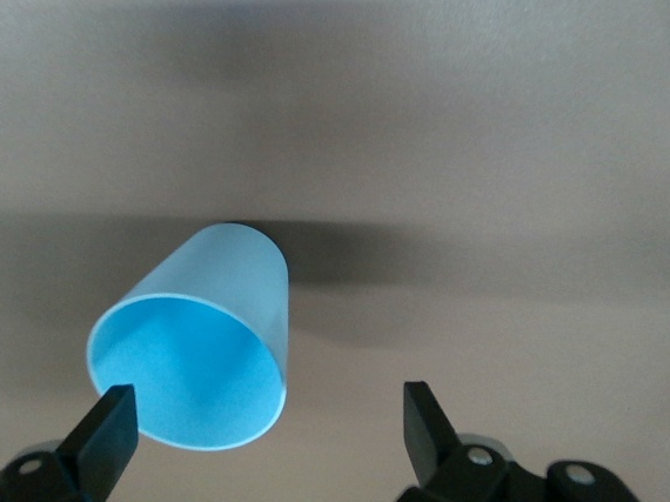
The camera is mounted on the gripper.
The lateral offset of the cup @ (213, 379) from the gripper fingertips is 2.9 cm to the left.
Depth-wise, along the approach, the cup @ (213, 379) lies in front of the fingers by 4.3 cm.
